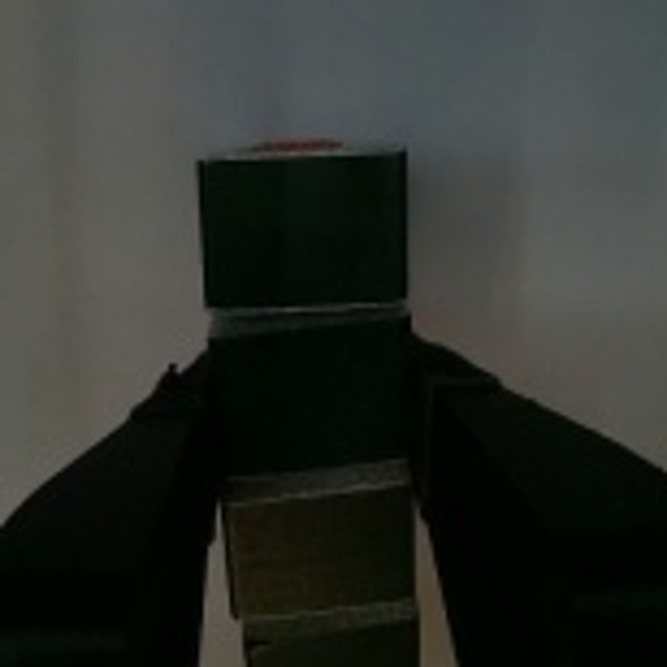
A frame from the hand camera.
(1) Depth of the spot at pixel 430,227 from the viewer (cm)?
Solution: I'd estimate 17.4 centimetres.
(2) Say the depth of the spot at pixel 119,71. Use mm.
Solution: Around 176 millimetres.
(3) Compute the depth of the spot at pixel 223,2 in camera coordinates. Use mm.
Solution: The depth is 171 millimetres.
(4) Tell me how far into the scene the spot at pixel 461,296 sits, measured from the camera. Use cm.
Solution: Around 17.7 centimetres.
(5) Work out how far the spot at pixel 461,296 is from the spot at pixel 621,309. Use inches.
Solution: Approximately 1.5 inches.
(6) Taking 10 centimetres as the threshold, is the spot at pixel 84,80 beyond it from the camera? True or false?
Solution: true
